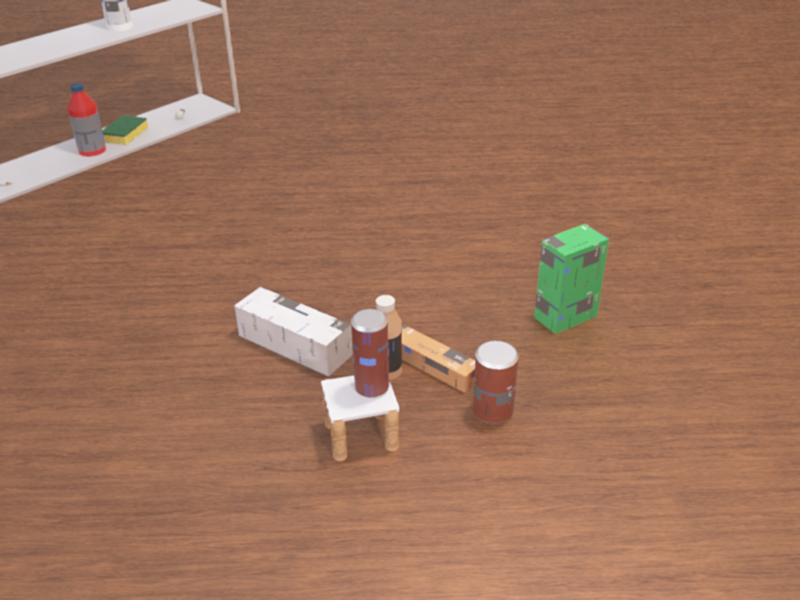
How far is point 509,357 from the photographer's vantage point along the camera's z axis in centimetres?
130.1

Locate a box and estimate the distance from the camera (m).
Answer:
(570, 277), 1.481 m

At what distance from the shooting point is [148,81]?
100.97 inches

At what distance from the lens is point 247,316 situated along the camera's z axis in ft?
4.934

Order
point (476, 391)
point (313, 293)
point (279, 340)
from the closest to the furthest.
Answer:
point (476, 391)
point (279, 340)
point (313, 293)

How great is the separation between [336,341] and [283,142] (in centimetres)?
92.8

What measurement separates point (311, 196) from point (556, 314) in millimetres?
716

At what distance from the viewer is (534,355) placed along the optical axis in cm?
149.5

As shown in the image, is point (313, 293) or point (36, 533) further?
point (313, 293)

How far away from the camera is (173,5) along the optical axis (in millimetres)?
2238

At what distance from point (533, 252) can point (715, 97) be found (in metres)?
1.016

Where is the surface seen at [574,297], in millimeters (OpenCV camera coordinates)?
(312, -4, 1517)

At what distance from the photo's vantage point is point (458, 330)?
1.555 meters

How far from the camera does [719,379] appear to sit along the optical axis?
1437 mm

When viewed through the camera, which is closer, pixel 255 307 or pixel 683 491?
pixel 683 491

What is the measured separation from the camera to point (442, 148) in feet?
7.116

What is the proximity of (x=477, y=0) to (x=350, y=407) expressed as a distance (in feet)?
7.674

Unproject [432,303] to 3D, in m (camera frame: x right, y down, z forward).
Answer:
(0.062, 0.007, 1.624)
